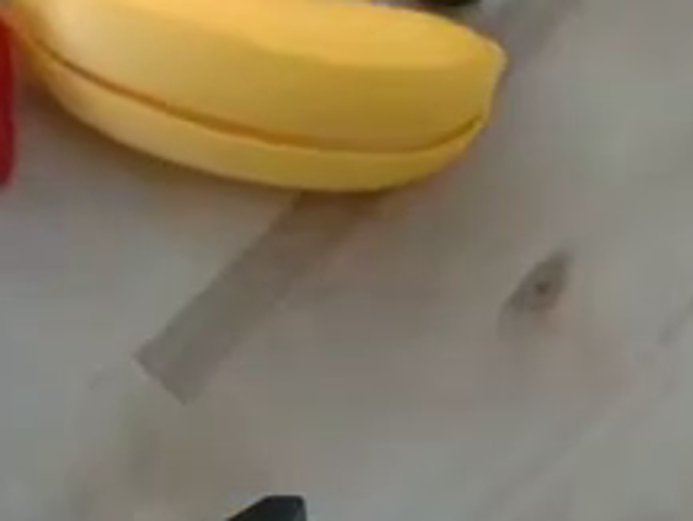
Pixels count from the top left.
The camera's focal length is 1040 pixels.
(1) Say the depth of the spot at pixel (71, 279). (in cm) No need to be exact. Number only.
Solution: 19
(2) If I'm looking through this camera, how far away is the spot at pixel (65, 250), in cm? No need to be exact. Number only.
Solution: 19
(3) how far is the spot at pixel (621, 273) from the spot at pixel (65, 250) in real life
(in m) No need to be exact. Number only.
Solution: 0.11
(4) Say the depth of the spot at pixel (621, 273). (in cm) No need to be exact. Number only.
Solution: 22
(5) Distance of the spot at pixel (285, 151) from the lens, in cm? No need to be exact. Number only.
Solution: 19
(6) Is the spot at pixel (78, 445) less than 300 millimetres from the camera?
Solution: yes
